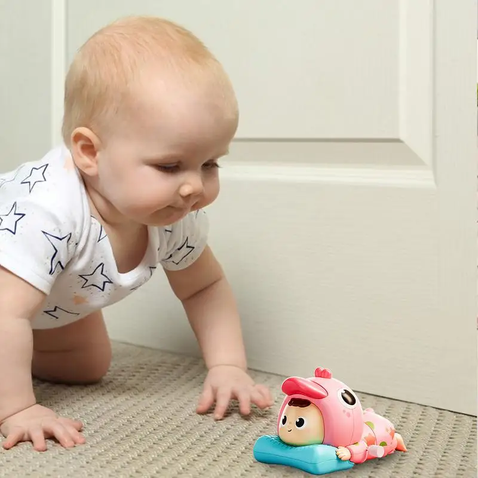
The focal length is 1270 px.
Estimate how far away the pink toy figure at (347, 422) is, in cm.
93.1
